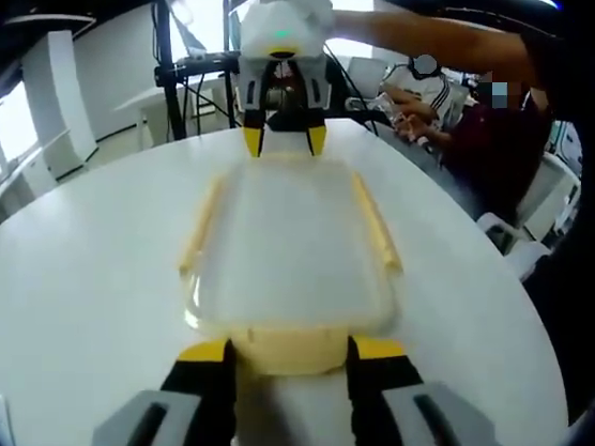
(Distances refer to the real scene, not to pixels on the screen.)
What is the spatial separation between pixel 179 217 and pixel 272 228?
0.10 metres

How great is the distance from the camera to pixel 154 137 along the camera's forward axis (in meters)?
2.10

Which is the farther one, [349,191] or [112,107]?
[112,107]

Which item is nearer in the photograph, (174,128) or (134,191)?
(134,191)

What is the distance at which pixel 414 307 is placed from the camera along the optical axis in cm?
13.4

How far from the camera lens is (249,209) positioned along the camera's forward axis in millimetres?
206

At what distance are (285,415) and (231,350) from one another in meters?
0.05

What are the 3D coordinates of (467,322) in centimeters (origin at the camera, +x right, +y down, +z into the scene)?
(12.8, 7.1, 12.0)

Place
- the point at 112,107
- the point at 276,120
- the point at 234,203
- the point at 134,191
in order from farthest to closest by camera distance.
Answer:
the point at 112,107
the point at 276,120
the point at 134,191
the point at 234,203

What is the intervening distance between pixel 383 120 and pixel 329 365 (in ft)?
2.99

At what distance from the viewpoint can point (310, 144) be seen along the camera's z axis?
0.26 m

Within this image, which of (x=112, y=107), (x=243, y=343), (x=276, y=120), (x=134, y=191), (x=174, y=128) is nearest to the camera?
(x=243, y=343)

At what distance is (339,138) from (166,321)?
1.100ft

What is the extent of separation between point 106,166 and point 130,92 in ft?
14.49

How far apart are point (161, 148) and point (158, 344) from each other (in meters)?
0.35

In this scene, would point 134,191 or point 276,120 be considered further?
point 276,120

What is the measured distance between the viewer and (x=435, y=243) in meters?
0.18

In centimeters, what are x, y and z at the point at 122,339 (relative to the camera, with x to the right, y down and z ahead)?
(-12.2, 8.1, 10.6)

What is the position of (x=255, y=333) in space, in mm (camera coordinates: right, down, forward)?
(-21, 57, 105)

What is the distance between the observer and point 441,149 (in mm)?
771

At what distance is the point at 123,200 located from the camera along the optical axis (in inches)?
8.87

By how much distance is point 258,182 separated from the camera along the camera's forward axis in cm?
24.0

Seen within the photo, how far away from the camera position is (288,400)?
0.305ft
